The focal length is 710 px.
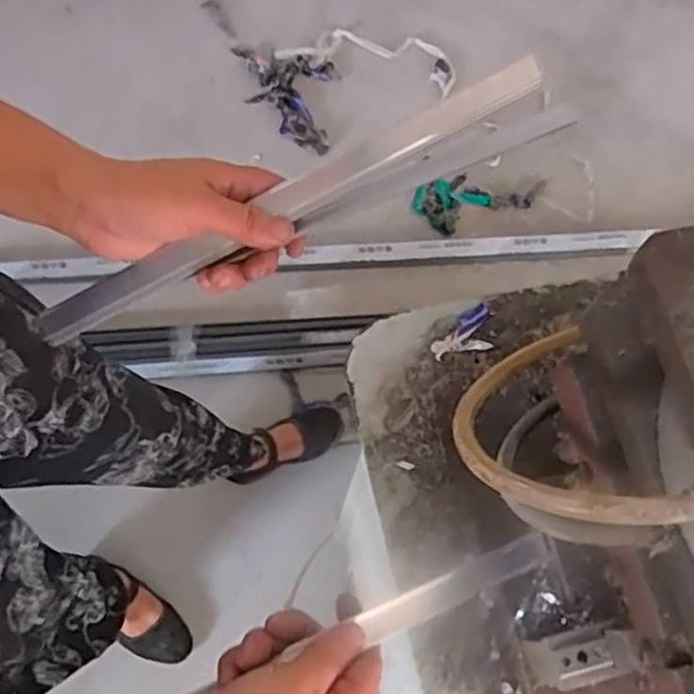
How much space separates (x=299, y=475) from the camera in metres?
1.406

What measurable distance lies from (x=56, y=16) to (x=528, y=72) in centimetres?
196.9

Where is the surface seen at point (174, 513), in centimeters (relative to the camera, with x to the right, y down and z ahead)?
(-33.4, 32.3, 137.2)

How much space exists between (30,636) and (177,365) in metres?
0.674

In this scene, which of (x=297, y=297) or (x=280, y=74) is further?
(x=280, y=74)

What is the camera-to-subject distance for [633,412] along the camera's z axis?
13.20 inches

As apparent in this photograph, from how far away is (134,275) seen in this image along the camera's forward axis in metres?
0.460

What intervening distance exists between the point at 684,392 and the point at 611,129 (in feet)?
5.438

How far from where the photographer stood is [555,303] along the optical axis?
1.970 feet

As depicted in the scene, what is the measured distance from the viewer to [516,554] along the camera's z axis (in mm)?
461

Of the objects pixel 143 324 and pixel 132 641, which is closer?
pixel 132 641

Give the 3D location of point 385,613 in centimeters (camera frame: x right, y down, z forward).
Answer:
(2.4, 16.2, 42.9)

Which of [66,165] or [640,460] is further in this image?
[66,165]

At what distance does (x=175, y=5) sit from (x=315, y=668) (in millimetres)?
1959

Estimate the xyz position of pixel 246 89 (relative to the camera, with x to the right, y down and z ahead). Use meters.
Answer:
(-0.251, -0.641, 1.762)

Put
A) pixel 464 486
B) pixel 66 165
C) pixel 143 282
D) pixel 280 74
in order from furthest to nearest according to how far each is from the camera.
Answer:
pixel 280 74 → pixel 464 486 → pixel 143 282 → pixel 66 165

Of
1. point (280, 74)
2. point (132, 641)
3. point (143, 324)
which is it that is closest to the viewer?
point (132, 641)

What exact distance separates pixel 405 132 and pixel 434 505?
26.7cm

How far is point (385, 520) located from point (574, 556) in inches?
5.45

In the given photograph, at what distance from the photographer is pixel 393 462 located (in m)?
0.537

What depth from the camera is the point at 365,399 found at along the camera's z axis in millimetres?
555

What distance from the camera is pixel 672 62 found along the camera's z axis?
1831mm

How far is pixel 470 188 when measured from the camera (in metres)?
1.670
